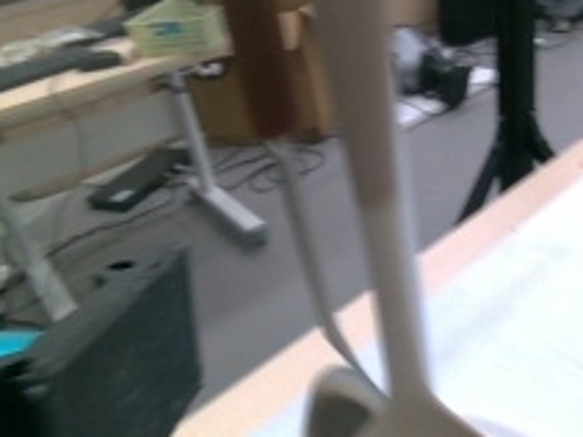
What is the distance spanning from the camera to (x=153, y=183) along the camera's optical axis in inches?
93.98

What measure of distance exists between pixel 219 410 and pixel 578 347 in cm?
30.9

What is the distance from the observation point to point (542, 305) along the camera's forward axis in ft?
1.729

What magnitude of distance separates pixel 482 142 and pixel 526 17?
0.851 m

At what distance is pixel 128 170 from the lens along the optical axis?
8.272 ft

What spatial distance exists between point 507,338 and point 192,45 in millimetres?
1210

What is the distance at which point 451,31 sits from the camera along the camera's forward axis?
3.210m

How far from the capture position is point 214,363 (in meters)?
1.508

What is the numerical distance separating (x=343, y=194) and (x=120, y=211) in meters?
0.813

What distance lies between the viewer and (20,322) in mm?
1809

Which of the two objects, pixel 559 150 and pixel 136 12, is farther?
pixel 559 150

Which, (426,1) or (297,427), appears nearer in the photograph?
(297,427)

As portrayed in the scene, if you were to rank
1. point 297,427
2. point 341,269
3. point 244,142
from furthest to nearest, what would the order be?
point 244,142, point 341,269, point 297,427

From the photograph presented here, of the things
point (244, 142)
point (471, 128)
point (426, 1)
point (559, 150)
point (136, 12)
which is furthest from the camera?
point (426, 1)

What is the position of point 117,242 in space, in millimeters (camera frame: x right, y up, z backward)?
(-559, -80, -2107)

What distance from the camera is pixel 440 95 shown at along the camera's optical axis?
98.82 inches

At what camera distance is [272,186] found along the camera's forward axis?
2.248 metres

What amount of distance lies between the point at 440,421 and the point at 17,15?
2.388 m

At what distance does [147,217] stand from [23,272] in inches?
16.51

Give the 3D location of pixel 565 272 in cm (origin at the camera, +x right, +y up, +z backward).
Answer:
(27.1, -5.3, -55.9)

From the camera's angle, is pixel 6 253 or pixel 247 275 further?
pixel 6 253

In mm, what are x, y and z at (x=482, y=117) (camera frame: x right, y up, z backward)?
(785, 417, -2393)

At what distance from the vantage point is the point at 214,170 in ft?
8.092
